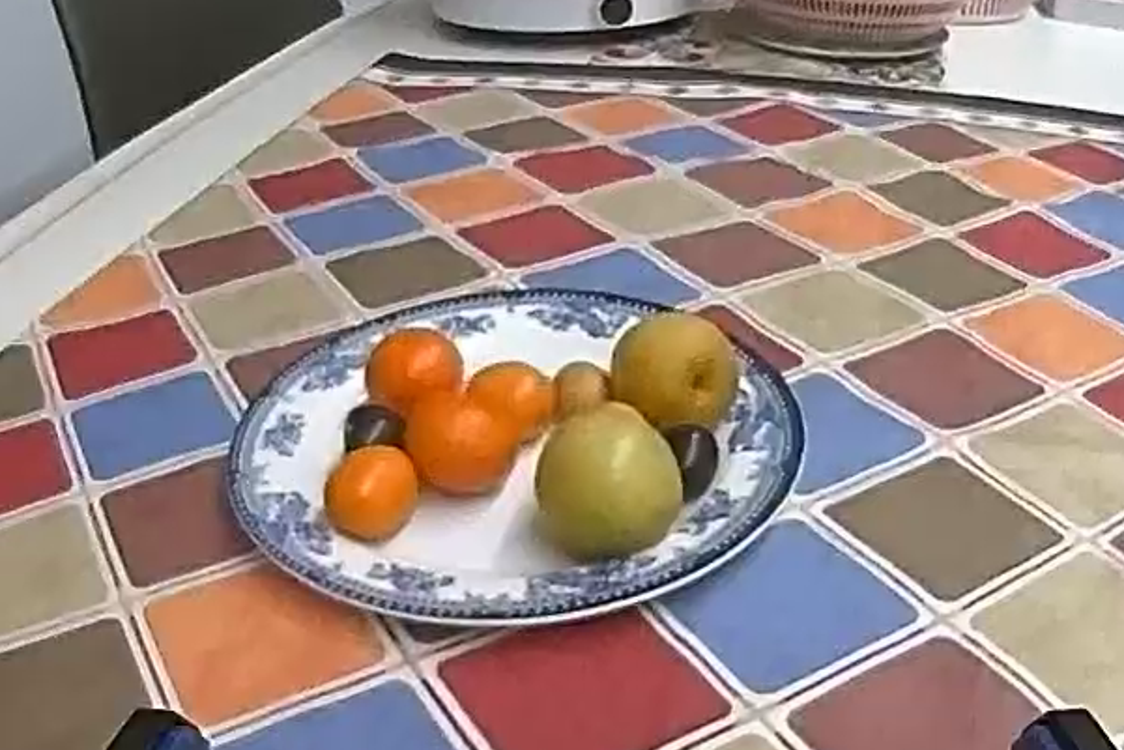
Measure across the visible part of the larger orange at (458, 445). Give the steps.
Actual span ≈ 4.0 cm
Opposite edges: (407, 423), (509, 468)
Span in pixels = √((509 − 407)² + (468 − 423)²) = 111 px
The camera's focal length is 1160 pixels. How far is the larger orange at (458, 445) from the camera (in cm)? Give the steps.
Distance from the camera = focal length × actual span ÷ span in pixels = 1160 × 4.0 ÷ 111 = 41.8 cm
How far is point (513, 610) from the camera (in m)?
0.354
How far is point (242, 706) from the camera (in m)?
0.335
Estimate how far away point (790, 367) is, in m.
0.502
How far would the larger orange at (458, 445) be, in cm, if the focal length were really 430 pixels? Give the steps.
Distance from the camera = focal length × actual span ÷ span in pixels = 430 × 4.0 ÷ 111 = 15.5 cm
